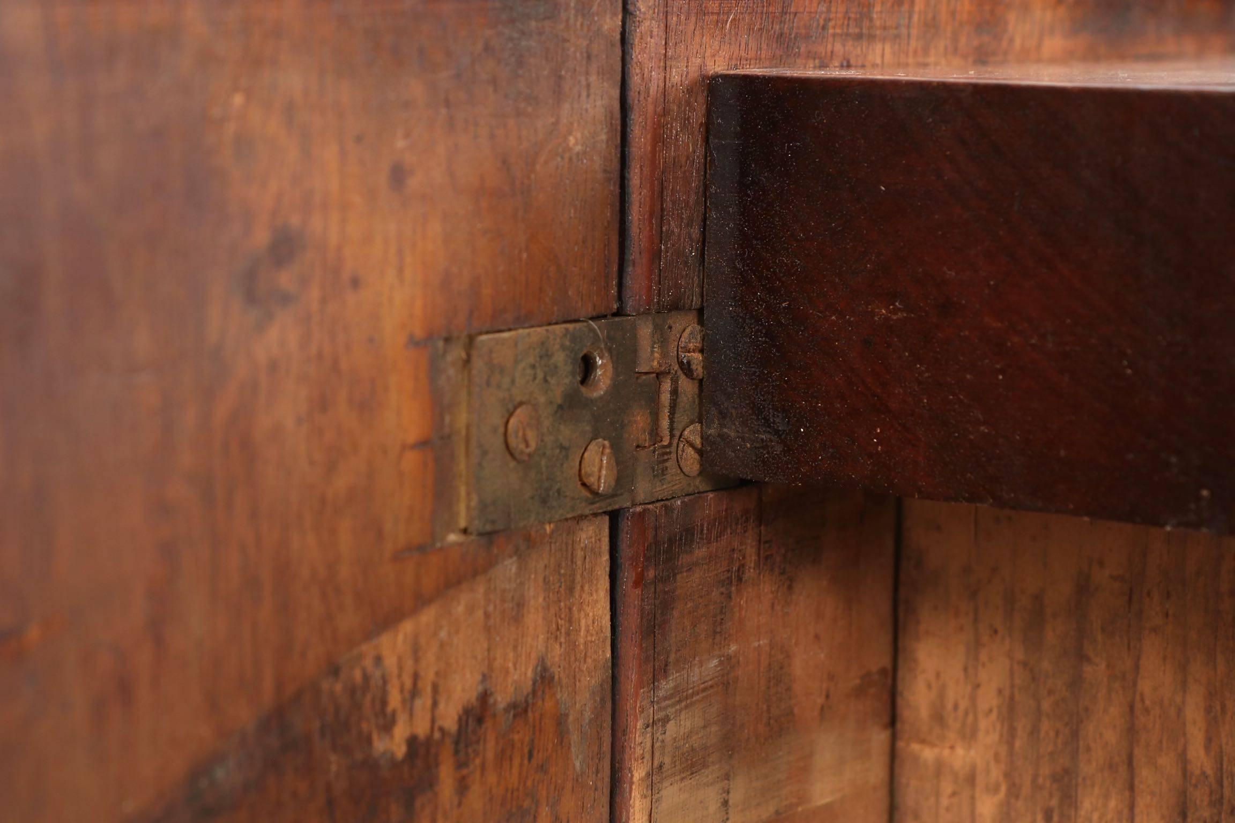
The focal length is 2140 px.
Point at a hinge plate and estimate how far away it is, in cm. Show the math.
Position in the image: (579, 414)
Opposite edges: (466, 464), (700, 371)
Span in pixels = sqrt((700 - 466)**2 + (464 - 371)**2) = 252 px
Actual span ~ 5.0 cm
Depth = focal length * actual span / span in pixels = 2140 * 5.0 / 252 = 42.5 cm
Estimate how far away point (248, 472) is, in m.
0.367
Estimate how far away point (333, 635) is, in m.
0.384
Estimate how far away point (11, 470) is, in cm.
33.9
